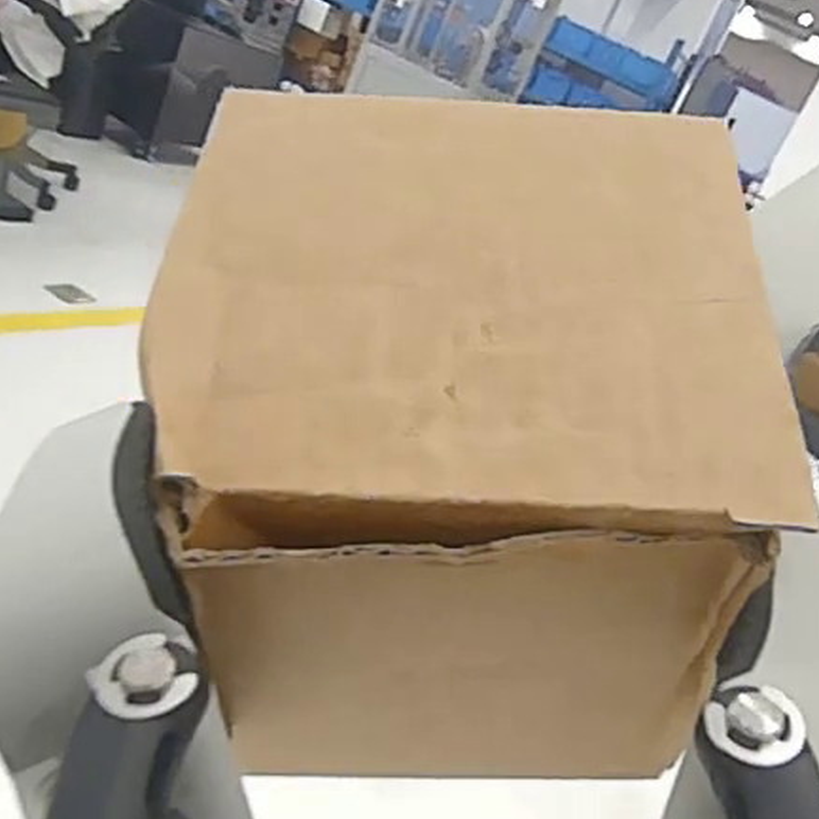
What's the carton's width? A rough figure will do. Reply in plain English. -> The breadth of the carton is about 3 inches.
